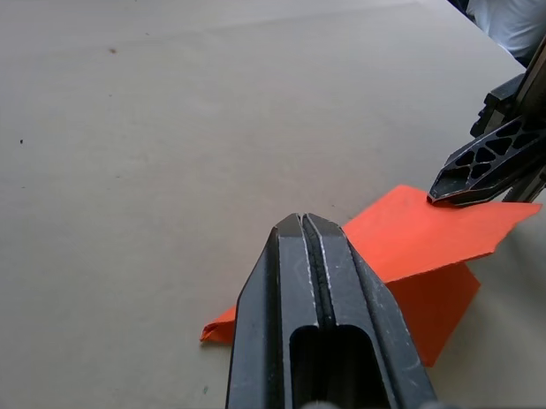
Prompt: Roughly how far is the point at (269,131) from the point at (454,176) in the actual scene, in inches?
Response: 4.0

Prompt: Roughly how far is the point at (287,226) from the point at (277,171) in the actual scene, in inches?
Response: 3.7

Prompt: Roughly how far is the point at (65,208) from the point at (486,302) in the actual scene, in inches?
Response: 8.0

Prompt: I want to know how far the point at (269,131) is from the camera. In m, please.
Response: 0.189

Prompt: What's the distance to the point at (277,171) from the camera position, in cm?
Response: 17.3

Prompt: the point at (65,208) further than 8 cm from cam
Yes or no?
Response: Yes.

